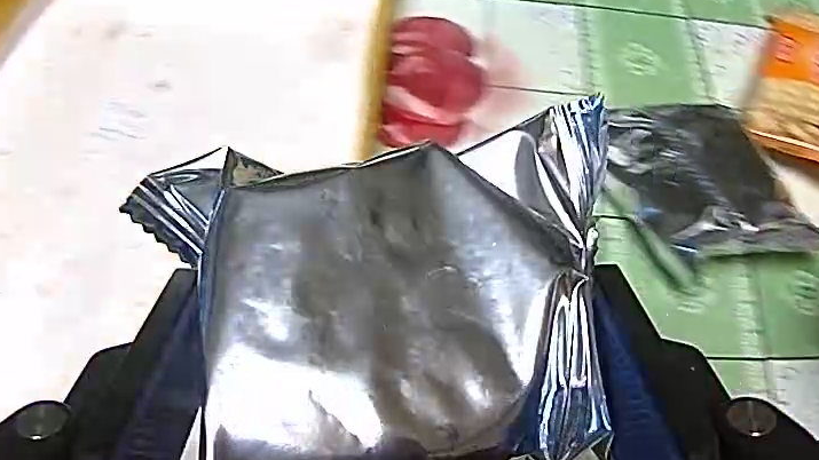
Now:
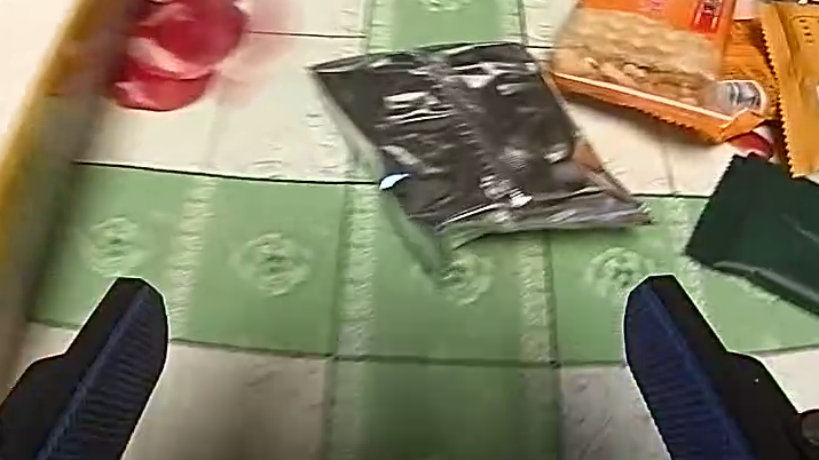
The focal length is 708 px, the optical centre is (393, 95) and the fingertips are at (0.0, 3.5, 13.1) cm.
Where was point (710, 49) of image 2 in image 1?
out of view
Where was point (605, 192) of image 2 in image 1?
[801, 224]
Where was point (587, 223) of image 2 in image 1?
[790, 248]
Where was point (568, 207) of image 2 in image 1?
[775, 235]
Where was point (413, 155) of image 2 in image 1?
[661, 193]
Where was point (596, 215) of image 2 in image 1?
[795, 242]
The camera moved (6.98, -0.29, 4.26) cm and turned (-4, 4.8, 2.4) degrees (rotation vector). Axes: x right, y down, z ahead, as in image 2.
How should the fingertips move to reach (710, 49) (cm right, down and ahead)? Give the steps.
Match in image 1: out of view, so can't triangulate
Estimated depth ≈ 21.7 cm
Right of the camera ≈ 10.5 cm
Down from the camera ≈ -1.5 cm
Offset = (right, down, depth) - fingertips = (10.5, -1.5, 21.7) - (0.0, 3.5, 13.1) = (10.5, -5.0, 8.6) cm
Between the fingers? no
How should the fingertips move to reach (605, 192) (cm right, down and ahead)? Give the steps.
Match in image 1: (801, 224)
Lens distortion: too large to triangulate
Estimated depth ≈ 19.3 cm
Right of the camera ≈ 6.0 cm
Down from the camera ≈ 2.8 cm
Offset = (right, down, depth) - fingertips = (6.0, 2.8, 19.3) - (0.0, 3.5, 13.1) = (6.0, -0.7, 6.2) cm
Between the fingers? no
